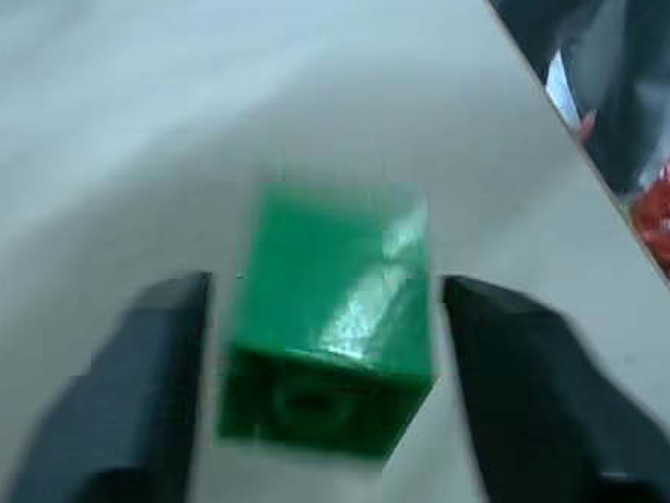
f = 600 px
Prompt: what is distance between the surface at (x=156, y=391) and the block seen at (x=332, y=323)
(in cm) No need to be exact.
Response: roughly 4cm

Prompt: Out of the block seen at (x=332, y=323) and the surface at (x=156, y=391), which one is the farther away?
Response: The block seen at (x=332, y=323) is the more distant one.

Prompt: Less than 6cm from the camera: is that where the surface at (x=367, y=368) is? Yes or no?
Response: no

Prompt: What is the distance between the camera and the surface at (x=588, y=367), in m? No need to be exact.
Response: Roughly 0.08m.

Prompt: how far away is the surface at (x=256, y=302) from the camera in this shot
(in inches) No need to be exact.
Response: Roughly 4in.

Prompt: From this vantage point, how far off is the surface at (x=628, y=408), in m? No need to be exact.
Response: About 0.07m from the camera.

